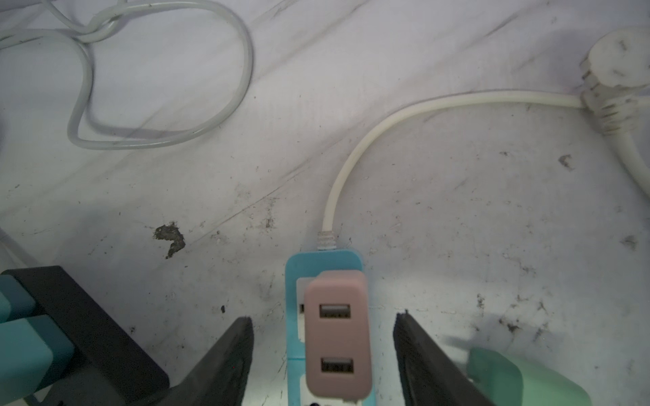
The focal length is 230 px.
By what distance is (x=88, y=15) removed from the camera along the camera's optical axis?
0.884 feet

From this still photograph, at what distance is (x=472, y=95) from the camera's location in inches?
6.67

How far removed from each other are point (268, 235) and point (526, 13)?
0.261 meters

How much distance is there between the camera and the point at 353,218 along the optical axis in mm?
172

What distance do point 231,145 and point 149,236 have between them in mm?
103

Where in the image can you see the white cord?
(388,122)

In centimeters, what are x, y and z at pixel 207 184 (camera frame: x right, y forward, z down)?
(-9.8, 19.9, -0.9)

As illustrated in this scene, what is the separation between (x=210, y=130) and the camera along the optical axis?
20.9cm

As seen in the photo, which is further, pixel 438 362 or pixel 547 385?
pixel 547 385

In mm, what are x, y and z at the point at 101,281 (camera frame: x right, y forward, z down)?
(-191, 198, 70)

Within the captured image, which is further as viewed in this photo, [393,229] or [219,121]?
[219,121]

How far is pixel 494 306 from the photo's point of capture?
5.77 inches

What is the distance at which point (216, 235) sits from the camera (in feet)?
0.618

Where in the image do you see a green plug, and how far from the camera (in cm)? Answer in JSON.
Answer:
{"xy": [520, 376], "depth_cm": 11.8}

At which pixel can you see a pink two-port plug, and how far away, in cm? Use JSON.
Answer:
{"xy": [338, 334], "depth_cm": 8.9}

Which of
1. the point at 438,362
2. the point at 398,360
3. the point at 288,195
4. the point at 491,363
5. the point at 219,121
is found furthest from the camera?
the point at 219,121

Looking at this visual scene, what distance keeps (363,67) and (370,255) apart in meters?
0.146

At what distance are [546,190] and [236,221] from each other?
225 millimetres

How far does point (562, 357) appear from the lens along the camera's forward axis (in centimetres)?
13.6

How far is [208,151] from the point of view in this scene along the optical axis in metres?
0.205
